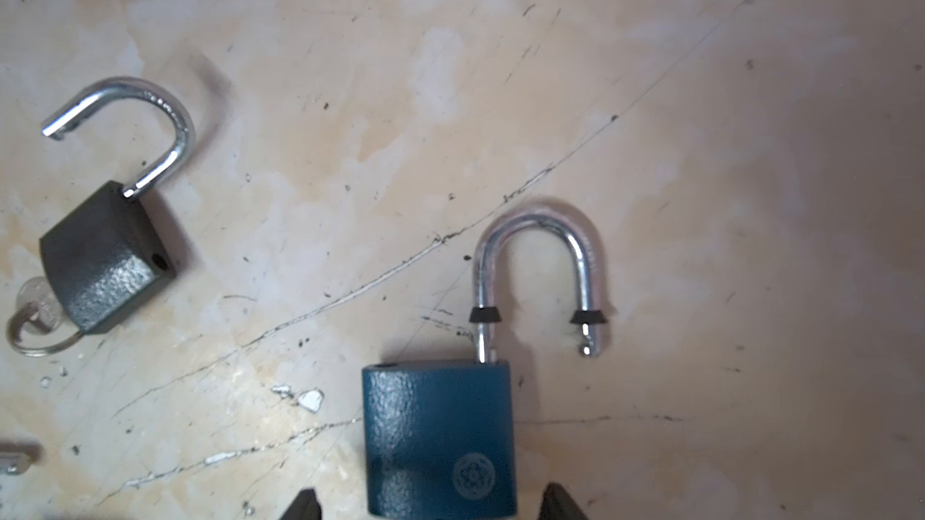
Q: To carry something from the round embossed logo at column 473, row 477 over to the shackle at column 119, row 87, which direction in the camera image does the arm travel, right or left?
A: left
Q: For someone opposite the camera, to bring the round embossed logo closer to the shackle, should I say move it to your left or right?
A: right
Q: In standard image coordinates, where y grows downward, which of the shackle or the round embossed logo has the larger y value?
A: the round embossed logo
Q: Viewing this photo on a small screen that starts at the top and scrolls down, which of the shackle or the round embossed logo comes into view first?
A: the shackle
